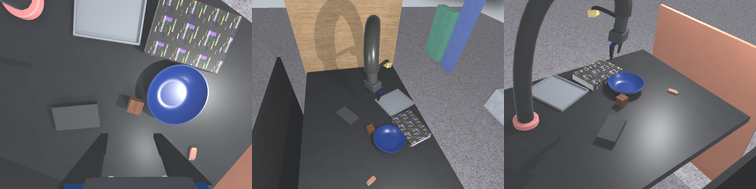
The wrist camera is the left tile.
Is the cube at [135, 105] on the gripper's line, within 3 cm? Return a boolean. false
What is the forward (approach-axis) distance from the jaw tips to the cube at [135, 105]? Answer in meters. Roughly 0.188 m ahead of the tips.
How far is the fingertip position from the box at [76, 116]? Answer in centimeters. It measures 26.0 cm.
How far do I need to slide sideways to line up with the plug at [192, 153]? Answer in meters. It's 0.214 m right.
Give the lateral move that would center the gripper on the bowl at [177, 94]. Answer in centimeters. About 15.0 cm right.
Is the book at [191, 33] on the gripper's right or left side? Right, that's it.
